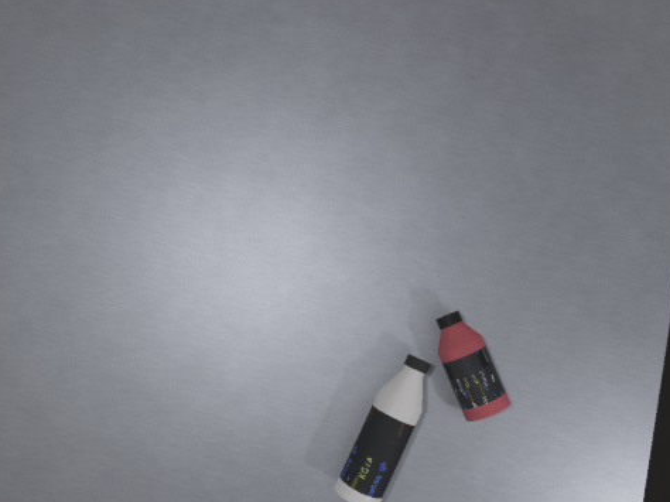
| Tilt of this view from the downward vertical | 8° |
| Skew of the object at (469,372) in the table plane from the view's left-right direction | 68° |
